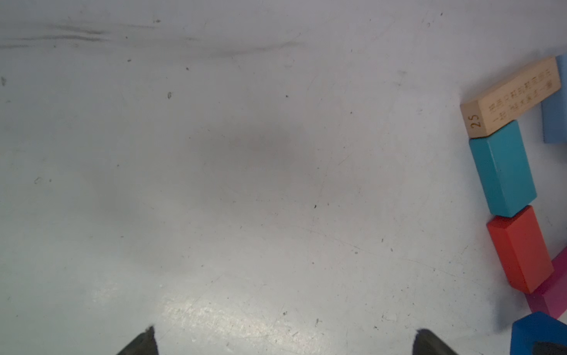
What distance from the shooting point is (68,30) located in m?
0.123

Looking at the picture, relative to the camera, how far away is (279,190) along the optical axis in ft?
0.516

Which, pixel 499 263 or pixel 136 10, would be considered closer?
pixel 136 10

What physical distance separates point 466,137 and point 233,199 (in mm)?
172

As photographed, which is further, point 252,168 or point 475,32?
point 475,32

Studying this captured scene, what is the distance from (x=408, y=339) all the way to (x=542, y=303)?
115 millimetres

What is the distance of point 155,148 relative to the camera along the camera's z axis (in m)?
0.136

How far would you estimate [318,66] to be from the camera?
159 mm

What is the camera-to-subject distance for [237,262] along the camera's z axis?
0.500ft

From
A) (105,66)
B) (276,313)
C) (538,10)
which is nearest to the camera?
(105,66)

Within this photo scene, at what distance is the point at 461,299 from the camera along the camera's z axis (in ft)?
0.676

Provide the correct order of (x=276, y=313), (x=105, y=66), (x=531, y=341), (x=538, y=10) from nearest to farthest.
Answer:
(x=105, y=66) < (x=276, y=313) < (x=531, y=341) < (x=538, y=10)

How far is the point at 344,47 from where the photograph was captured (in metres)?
0.163

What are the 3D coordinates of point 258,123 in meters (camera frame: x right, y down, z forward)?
(-0.015, -0.029, 0.151)

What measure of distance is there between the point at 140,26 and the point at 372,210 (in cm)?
16.6

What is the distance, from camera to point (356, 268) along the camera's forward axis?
176 mm

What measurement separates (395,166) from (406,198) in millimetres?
24

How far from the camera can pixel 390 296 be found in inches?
7.31

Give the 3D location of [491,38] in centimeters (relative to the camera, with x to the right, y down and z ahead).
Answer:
(14.6, -9.1, 19.6)

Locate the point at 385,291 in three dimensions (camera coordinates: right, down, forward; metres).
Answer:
(0.072, 0.076, 0.184)

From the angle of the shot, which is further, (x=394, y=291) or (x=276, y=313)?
(x=394, y=291)

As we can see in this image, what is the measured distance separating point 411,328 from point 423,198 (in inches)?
3.62
